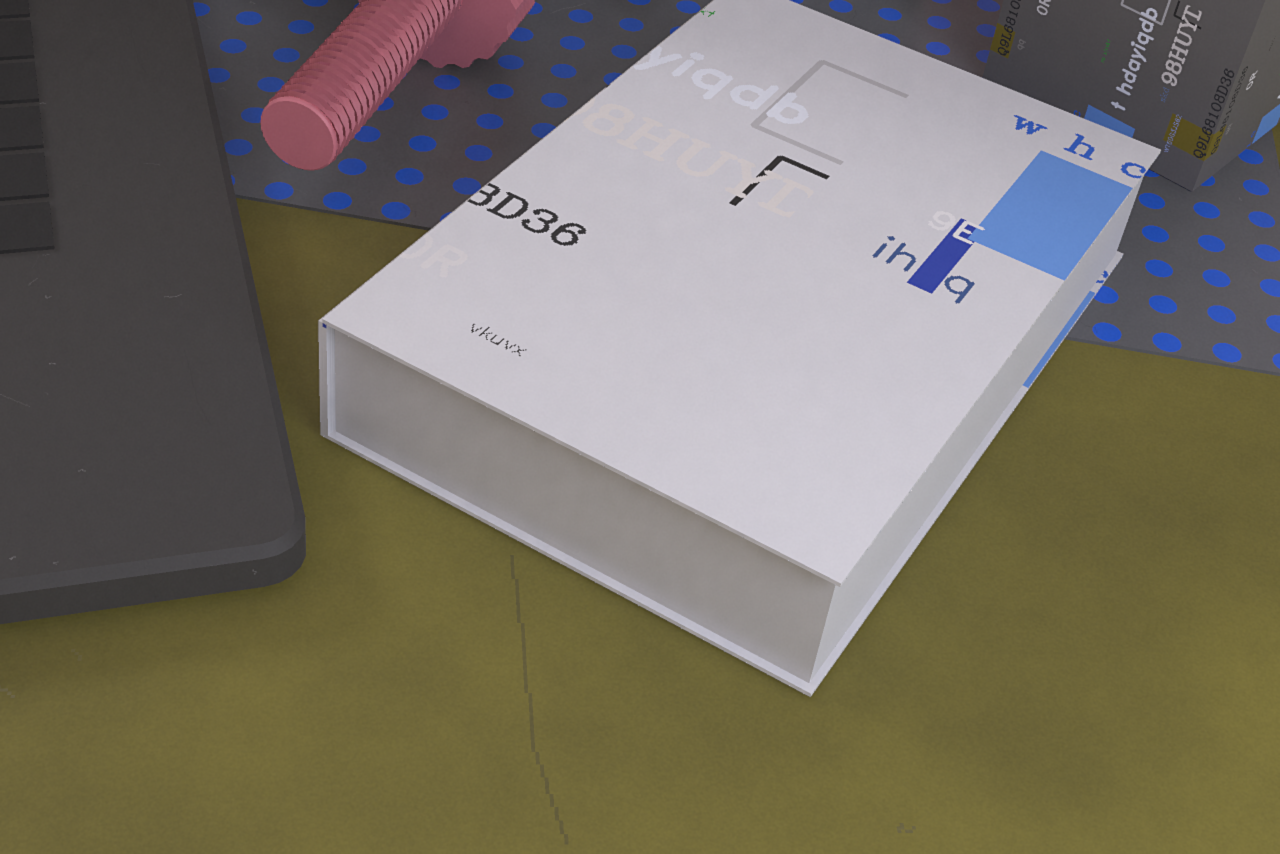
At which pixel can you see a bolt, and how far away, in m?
(376, 67), 0.440 m

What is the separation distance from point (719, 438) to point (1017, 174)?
4.73 inches

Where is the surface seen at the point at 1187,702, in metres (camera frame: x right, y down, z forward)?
(0.107, 0.054, 0.364)

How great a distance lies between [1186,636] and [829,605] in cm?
8.5

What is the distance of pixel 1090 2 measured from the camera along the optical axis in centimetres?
48.3

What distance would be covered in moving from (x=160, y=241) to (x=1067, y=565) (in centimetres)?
20.9

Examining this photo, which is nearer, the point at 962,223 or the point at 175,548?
the point at 175,548

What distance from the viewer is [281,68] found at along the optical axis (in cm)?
48.7

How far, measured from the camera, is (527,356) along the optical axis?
36.6cm

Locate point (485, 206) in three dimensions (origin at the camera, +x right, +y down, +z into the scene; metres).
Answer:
(-0.033, -0.047, 0.400)

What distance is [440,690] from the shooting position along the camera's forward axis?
347 mm

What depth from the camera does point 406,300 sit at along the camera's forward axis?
0.375 m

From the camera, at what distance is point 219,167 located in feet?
1.424

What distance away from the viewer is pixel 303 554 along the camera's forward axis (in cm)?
36.1

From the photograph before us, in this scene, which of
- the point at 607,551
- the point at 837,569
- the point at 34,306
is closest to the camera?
the point at 837,569

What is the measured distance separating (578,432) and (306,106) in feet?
0.388

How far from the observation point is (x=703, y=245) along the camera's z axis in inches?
15.67
